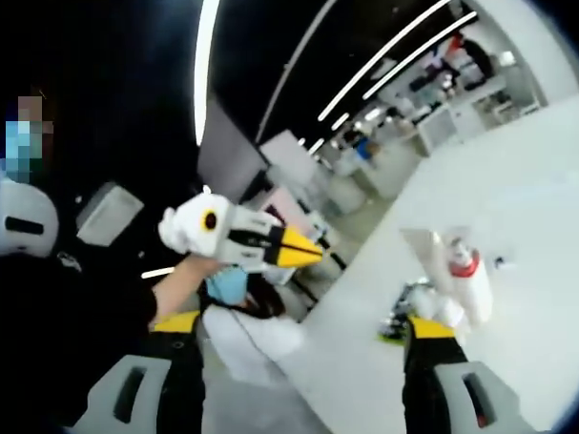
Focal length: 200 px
Input: distance from camera to the red-capped bottle @ (468,274) in m?
Output: 0.154 m
Input: distance from camera to the surface at (444,201) in m?
Output: 0.506 m
Input: distance from camera to the surface at (413,283) in m?
Output: 0.365 m
Input: distance from camera to the surface at (475,206) in m?
Output: 0.359 m
Input: distance from camera to the surface at (266,119) in m?
Output: 3.814 m
Input: distance from camera to the surface at (132,196) in m?
Output: 2.084 m
